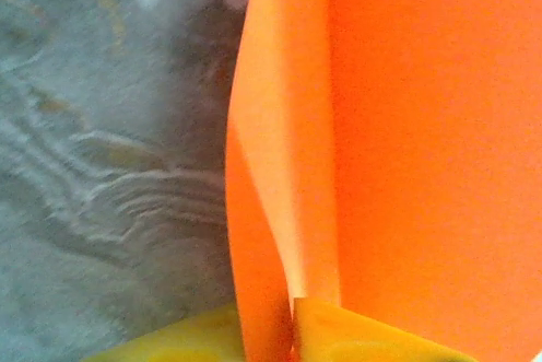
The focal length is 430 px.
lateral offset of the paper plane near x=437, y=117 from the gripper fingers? right by 3.7 cm
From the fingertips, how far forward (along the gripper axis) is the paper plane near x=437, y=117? 2.4 cm
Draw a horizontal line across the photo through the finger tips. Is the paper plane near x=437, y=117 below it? no
